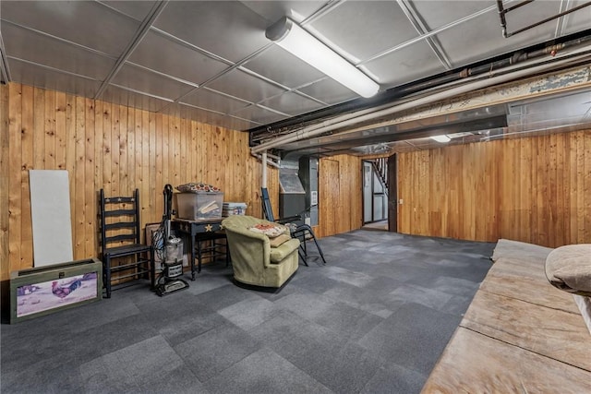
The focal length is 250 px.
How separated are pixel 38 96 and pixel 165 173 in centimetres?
154

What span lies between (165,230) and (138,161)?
1129 millimetres

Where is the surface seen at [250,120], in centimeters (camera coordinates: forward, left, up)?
(401, 71, 122)

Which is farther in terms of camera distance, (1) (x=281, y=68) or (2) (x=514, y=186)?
(2) (x=514, y=186)

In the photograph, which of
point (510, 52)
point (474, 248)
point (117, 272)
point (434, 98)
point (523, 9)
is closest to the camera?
point (523, 9)

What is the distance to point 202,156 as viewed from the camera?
13.8 ft

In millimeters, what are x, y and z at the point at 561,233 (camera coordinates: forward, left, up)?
(5035, -5337, -740)

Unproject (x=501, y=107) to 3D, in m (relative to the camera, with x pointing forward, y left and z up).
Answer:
(2.58, -2.12, 0.92)

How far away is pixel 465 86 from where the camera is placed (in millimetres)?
2354

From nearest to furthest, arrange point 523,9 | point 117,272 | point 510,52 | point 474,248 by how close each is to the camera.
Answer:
1. point 523,9
2. point 510,52
3. point 117,272
4. point 474,248

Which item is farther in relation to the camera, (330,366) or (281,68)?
(281,68)

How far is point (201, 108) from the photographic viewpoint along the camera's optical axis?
3.47 metres

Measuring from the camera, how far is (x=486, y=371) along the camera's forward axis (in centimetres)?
76

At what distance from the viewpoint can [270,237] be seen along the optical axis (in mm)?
3223

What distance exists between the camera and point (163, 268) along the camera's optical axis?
3199 millimetres

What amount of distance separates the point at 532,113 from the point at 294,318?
167 inches

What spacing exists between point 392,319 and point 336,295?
27.5 inches

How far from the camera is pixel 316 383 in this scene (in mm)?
1586

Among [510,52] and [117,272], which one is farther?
[117,272]

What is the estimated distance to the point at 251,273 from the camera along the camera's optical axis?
3.09m

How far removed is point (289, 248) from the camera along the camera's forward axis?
10.7 ft

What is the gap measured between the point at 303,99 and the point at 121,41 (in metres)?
1.86

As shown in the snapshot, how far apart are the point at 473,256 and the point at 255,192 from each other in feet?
13.9
